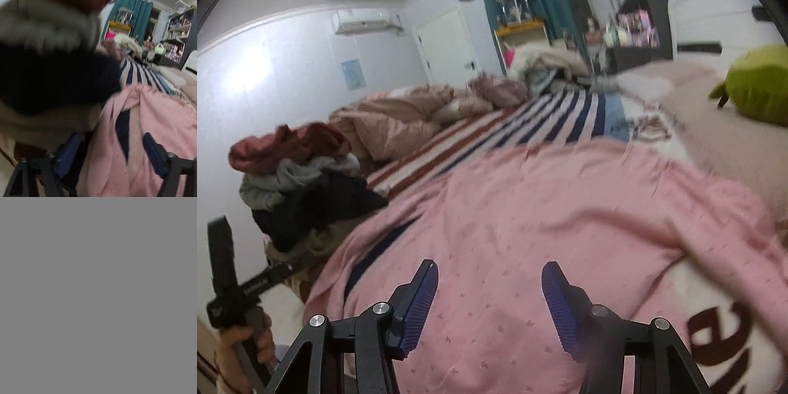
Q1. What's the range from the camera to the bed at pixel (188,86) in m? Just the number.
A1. 0.691

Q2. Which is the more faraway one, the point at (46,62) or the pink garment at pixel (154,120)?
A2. pink garment at pixel (154,120)

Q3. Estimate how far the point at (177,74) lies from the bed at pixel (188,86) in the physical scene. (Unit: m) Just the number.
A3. 0.331

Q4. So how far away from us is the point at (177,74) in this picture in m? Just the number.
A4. 0.949

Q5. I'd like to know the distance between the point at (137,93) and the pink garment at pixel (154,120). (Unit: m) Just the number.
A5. 0.158

